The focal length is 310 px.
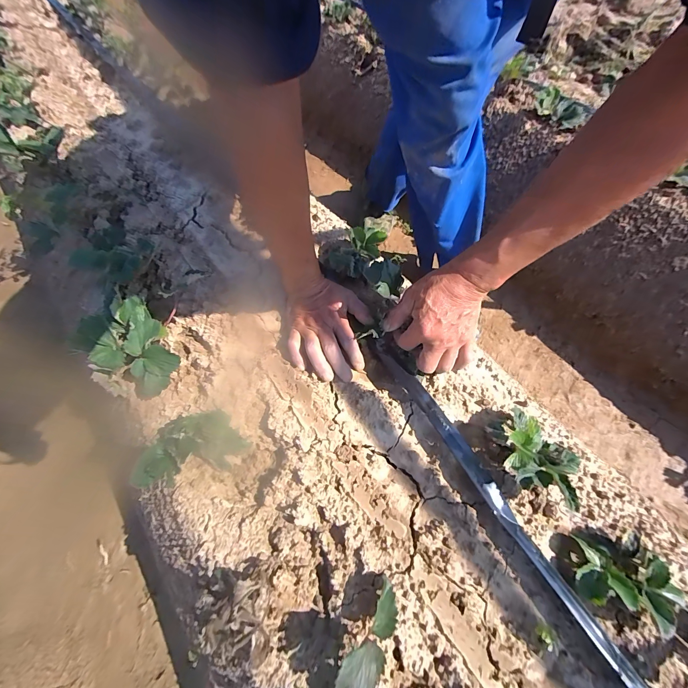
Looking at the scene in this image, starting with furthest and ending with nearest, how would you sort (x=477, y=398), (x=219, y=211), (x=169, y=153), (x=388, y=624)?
(x=169, y=153), (x=219, y=211), (x=477, y=398), (x=388, y=624)

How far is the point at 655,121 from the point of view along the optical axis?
0.22 metres

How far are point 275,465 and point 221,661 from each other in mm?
192

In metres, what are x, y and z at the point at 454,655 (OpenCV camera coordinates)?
(0.103, 0.290, 0.291)

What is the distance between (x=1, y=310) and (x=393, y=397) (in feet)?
3.47

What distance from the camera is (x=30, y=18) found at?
1153mm

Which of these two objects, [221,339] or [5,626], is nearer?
[221,339]

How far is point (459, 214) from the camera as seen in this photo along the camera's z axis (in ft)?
2.10

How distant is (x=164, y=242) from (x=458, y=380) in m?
0.54

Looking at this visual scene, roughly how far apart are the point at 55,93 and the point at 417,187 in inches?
39.54

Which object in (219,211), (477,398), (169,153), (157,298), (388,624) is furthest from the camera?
(169,153)

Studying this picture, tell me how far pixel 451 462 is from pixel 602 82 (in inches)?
57.62

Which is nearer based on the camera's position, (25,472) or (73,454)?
(25,472)

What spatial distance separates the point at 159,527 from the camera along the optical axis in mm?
398

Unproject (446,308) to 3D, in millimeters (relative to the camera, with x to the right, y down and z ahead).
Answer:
(119, -42, 366)

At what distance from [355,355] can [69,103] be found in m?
1.04

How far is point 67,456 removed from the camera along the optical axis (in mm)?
697

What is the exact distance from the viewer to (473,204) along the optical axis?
2.074ft

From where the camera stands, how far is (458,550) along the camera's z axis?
34.5 centimetres

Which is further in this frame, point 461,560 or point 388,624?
point 461,560

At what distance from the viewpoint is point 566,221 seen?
0.28 m

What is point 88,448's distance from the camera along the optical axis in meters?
0.73

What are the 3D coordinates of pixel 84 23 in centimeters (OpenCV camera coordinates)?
(-86.2, -106.6, 104.3)
